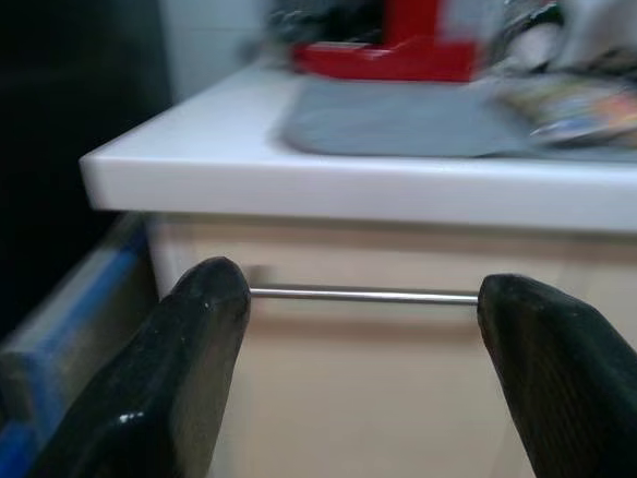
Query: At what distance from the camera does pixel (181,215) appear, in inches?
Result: ~12.6 in
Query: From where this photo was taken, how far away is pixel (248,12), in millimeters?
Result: ~845 mm
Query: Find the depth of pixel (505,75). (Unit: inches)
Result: ~26.0 in
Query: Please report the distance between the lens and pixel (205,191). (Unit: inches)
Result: ~11.8 in
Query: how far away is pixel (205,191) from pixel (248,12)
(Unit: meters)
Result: ~0.678 m
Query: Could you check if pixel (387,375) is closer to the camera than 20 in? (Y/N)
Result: Y
